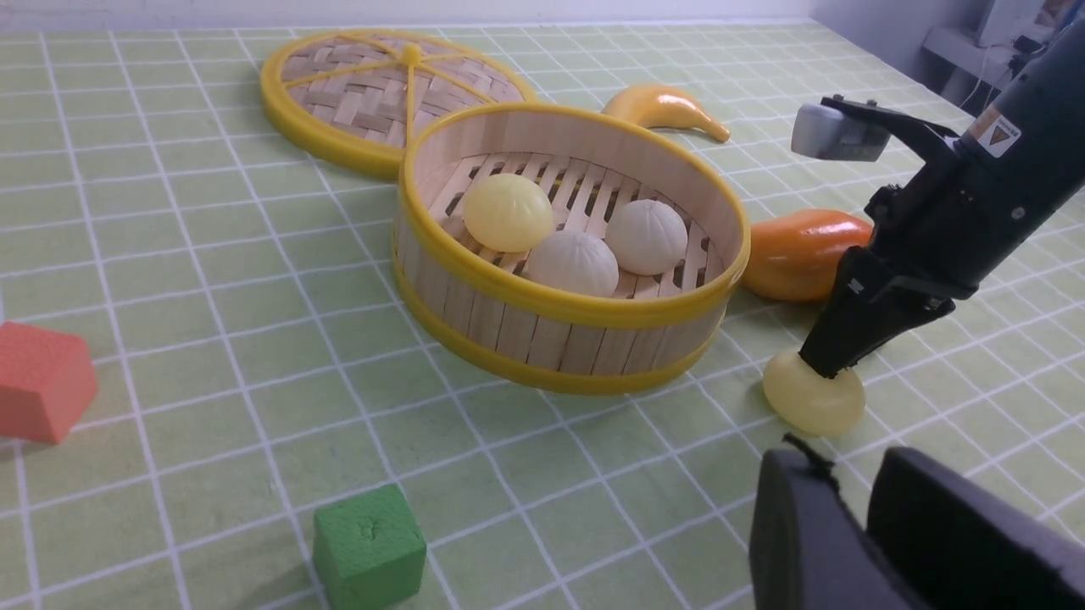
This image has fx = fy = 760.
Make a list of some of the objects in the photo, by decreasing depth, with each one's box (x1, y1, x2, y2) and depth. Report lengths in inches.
1. yellow banana: [602, 84, 731, 142]; 26.8 in
2. bamboo steamer lid: [260, 30, 536, 180]; 22.6 in
3. orange squash: [742, 209, 872, 302]; 20.2 in
4. white dumpling: [605, 199, 688, 275]; 18.5 in
5. white dumpling: [527, 230, 619, 297]; 16.7 in
6. bamboo steamer basket: [392, 103, 750, 395]; 15.9 in
7. red block: [0, 322, 97, 444]; 12.6 in
8. green block: [314, 484, 427, 610]; 11.6 in

